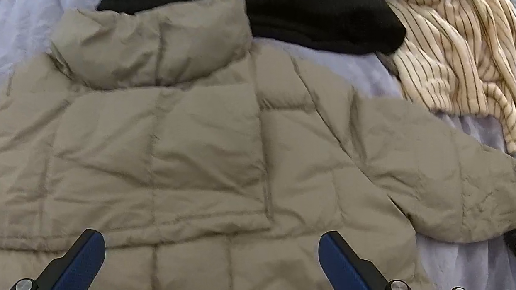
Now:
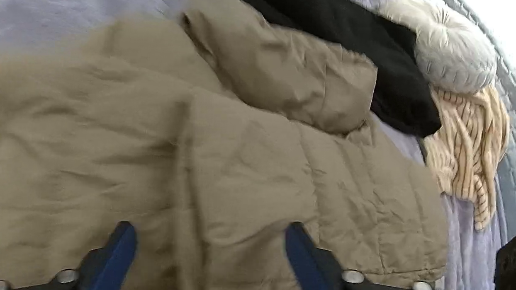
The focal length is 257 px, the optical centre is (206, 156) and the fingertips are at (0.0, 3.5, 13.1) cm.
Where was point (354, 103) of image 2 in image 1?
[204, 43]
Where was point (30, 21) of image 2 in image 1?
out of view
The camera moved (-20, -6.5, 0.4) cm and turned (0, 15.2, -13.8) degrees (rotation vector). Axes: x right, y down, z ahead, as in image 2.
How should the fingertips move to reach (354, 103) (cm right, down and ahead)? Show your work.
Match in image 1: (204, 43)
Lens distortion: too large to triangulate
Estimated depth: about 23.9 cm
Right of the camera: about 16.0 cm
Down from the camera: about -5.7 cm
Offset = (right, down, depth) - fingertips = (16.0, -5.7, 23.9) - (0.0, 3.5, 13.1) = (16.0, -9.2, 10.8) cm
Between the fingers? no
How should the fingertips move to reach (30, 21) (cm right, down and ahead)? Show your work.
Match in image 1: out of view, so can't triangulate
Estimated depth: about 18.8 cm
Right of the camera: about -17.9 cm
Down from the camera: about -13.8 cm
Offset = (right, down, depth) - fingertips = (-17.9, -13.8, 18.8) - (0.0, 3.5, 13.1) = (-17.9, -17.3, 5.7) cm
Between the fingers? no
